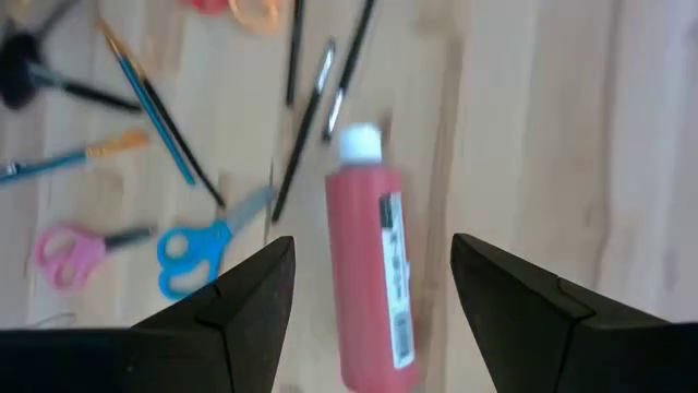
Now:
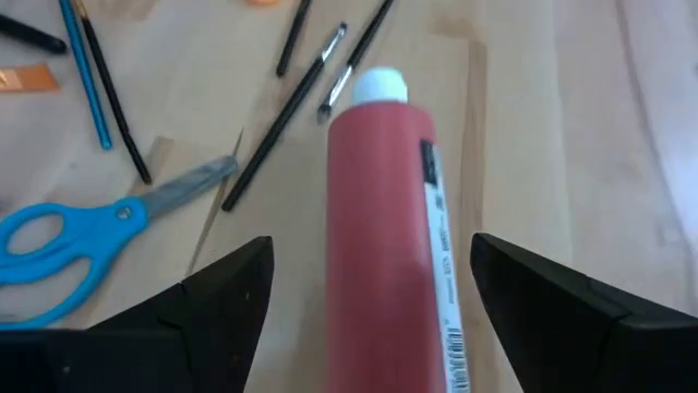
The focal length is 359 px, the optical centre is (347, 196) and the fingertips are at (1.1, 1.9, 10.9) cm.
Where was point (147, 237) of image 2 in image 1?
[233, 244]
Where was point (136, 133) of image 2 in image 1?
[206, 169]
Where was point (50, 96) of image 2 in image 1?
[145, 148]
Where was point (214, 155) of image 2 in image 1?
[258, 181]
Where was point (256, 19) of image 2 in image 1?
[261, 49]
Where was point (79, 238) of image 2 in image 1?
[199, 250]
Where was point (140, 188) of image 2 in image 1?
[220, 212]
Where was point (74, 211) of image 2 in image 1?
[191, 234]
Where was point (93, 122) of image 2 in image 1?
[177, 166]
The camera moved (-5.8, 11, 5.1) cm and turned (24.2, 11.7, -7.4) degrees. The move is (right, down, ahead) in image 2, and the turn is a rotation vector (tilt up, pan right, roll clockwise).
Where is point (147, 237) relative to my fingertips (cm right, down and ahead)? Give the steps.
In image 1: (233, 244)
Lens distortion: small
Corrected for the turn = (233, 244) rotated by (-24.2, -11.7, 7.4) degrees = (98, 408)
Disparity in y = 408 - 237 = 171 px
Pixels from centre = 408 - 196 = 212 px
Depth = (focal length * move down - pixels from centre * move ahead) / disparity = (359 * 11 - 212 * 5.1) / 171 = (3949 - 1081.2) / 171 = 2867.8 / 171 = 16.8 cm
Right of the camera = (x - centre x) * depth / focal length = (147 - 347) * 16.8 / 359 = -9.4 cm
Down from the camera = (y - centre y) * depth / focal length = (237 - 196) * 16.8 / 359 = 1.9 cm
Offset = (right, down, depth) - fingertips = (-9.4, 1.9, 16.8) - (1.1, 1.9, 10.9) = (-10.5, 0.0, 5.9) cm
Would closing now pinch that exact spot? no
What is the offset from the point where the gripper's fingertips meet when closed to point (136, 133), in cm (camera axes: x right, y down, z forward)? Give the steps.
In image 1: (206, 169)
Lens distortion: small
Corrected for the turn = (206, 169) rotated by (-24.2, -11.7, 7.4) degrees = (96, 305)
Disparity in y = 305 - 133 = 172 px
Pixels from centre = 305 - 196 = 109 px
Depth = (focal length * move down - pixels from centre * move ahead) / disparity = (359 * 11 - 109 * 5.1) / 172 = (3949 - 555.9) / 172 = 3393.1 / 172 = 19.7 cm
Right of the camera = (x - centre x) * depth / focal length = (136 - 347) * 19.7 / 359 = -11.6 cm
Down from the camera = (y - centre y) * depth / focal length = (133 - 196) * 19.7 / 359 = -3.5 cm
Offset = (right, down, depth) - fingertips = (-11.6, -3.5, 19.7) - (1.1, 1.9, 10.9) = (-12.7, -5.4, 8.8) cm
Would closing now pinch that exact spot? no
